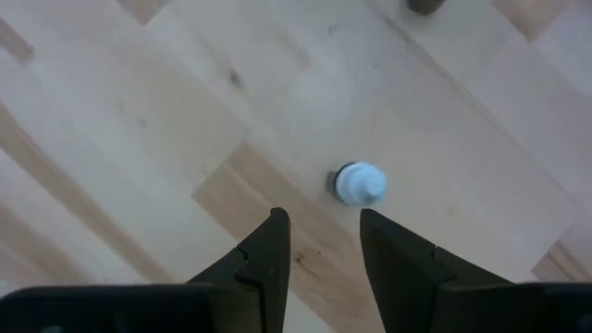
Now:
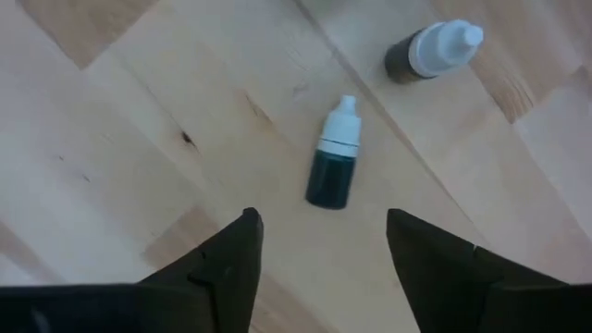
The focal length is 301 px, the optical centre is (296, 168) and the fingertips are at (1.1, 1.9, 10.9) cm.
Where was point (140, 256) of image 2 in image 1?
[192, 197]
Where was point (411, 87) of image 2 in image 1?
[433, 18]
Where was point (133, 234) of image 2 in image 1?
[185, 174]
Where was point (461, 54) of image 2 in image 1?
out of view
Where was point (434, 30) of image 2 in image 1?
out of view
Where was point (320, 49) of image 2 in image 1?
out of view
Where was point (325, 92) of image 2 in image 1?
[355, 28]
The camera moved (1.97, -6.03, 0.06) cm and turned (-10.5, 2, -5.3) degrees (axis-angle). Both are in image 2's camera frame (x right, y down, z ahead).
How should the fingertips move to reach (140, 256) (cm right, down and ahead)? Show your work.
Match in image 1: (192, 197)
Lens distortion: small
With the camera's turn undone = (192, 197) rotated by (10.5, -2, 5.3) degrees = (180, 131)
Shift in y = 131 - 256 = -125 px
Pixels from centre = 131 - 168 = -37 px
Depth = (focal length · move down - pixels from centre · move ahead) / shift = (301 · (-6.03) - (-37) · 0.06) / (-125) = (-1815.03 - (-2.22)) / (-125) = -1812.81 / (-125) = 14.5 cm
Right of the camera = (x - centre x) · depth / focal length = (140 - 296) · 14.5 / 301 = -7.5 cm
Down from the camera = (y - centre y) · depth / focal length = (256 - 168) · 14.5 / 301 = 4.2 cm
Offset = (right, down, depth) - fingertips = (-7.5, 4.2, 14.5) - (1.1, 1.9, 10.9) = (-8.6, 2.3, 3.6) cm
Between the fingers? no
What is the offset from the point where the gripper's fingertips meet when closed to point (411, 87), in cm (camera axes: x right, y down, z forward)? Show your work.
Match in image 1: (433, 18)
Lens distortion: small
With the camera's turn undone = (433, 18) rotated by (10.5, -2, 5.3) degrees = (452, -40)
Shift in y = -40 - 87 = -127 px
Pixels from centre = -40 - 168 = -208 px
Depth = (focal length · move down - pixels from centre · move ahead) / shift = (301 · (-6.03) - (-208) · 0.06) / (-127) = (-1815.03 - (-12.48)) / (-127) = -1802.55 / (-127) = 14.2 cm
Right of the camera = (x - centre x) · depth / focal length = (411 - 296) · 14.2 / 301 = 5.4 cm
Down from the camera = (y - centre y) · depth / focal length = (87 - 168) · 14.2 / 301 = -3.8 cm
Offset = (right, down, depth) - fingertips = (5.4, -3.8, 14.2) - (1.1, 1.9, 10.9) = (4.3, -5.7, 3.3) cm
Between the fingers? no
